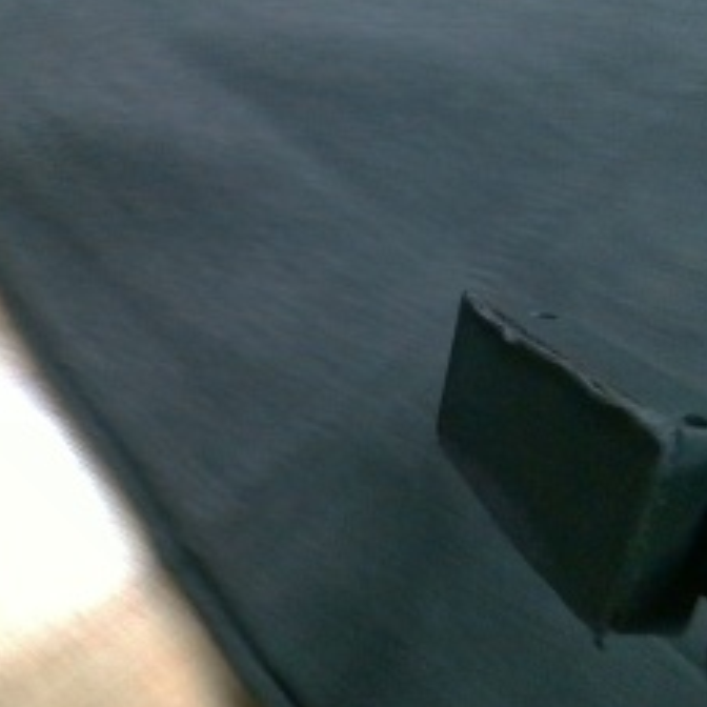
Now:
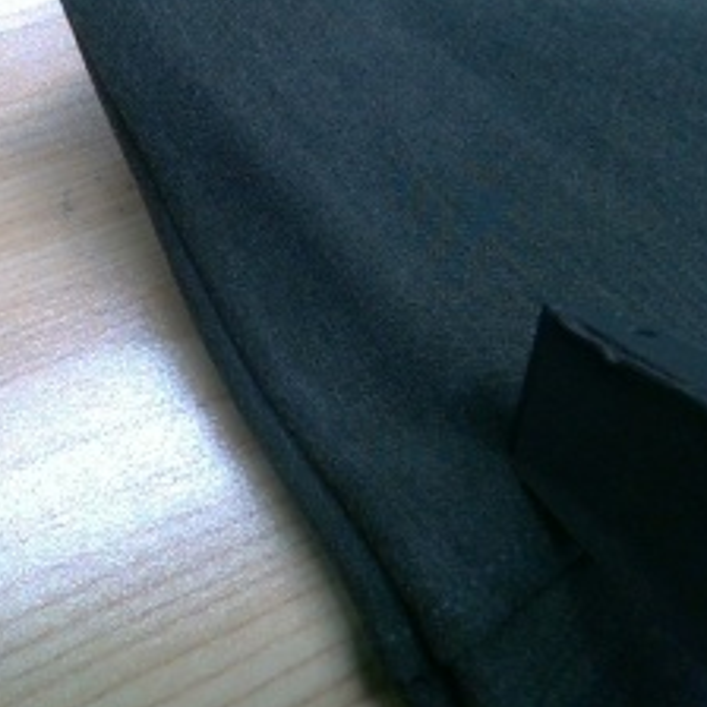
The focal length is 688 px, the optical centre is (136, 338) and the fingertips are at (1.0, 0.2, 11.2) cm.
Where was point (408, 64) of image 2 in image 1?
[179, 86]
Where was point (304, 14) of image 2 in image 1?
[83, 53]
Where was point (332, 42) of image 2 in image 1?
[110, 73]
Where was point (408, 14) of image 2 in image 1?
[178, 47]
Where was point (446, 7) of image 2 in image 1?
[210, 41]
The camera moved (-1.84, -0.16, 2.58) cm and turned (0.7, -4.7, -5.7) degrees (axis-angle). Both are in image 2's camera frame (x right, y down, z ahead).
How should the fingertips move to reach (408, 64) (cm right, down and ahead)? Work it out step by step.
In image 1: (179, 86)
Lens distortion: small
Without the rotation = (179, 86) rotated by (-0.7, 4.7, 5.7) degrees = (260, 101)
Shift in x = 260 − 408 = -148 px
Pixels from centre = 260 − 136 = 124 px
Depth = (focal length × move right − pixels from centre × move ahead) ÷ shift = (688 × (-1.84) − 124 × 2.58) ÷ (-148) = (-1265.92 − 319.92) ÷ (-148) = -1585.84 ÷ (-148) = 10.7 cm
Right of the camera = (x − centre x) × depth ÷ focal length = (408 − 136) × 10.7 ÷ 688 = 4.2 cm
Down from the camera = (y − centre y) × depth ÷ focal length = (64 − 338) × 10.7 ÷ 688 = -4.3 cm
Offset = (right, down, depth) − fingertips = (4.2, -4.3, 10.7) − (1.0, 0.2, 11.2) = (3.2, -4.5, -0.5) cm
Is that point where the fingertips would close? no
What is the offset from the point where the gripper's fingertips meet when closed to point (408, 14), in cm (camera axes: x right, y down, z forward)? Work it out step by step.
In image 1: (178, 47)
Lens distortion: small
Without the rotation = (178, 47) rotated by (-0.7, 4.7, 5.7) degrees = (263, 62)
Shift in x = 263 − 408 = -145 px
Pixels from centre = 263 − 136 = 127 px
Depth = (focal length × move right − pixels from centre × move ahead) ÷ shift = (688 × (-1.84) − 127 × 2.58) ÷ (-145) = (-1265.92 − 327.66) ÷ (-145) = -1593.58 ÷ (-145) = 11.0 cm
Right of the camera = (x − centre x) × depth ÷ focal length = (408 − 136) × 11.0 ÷ 688 = 4.3 cm
Down from the camera = (y − centre y) × depth ÷ focal length = (14 − 338) × 11.0 ÷ 688 = -5.2 cm
Offset = (right, down, depth) − fingertips = (4.3, -5.2, 11.0) − (1.0, 0.2, 11.2) = (3.3, -5.4, -0.2) cm
Is that point where the fingertips would close? no
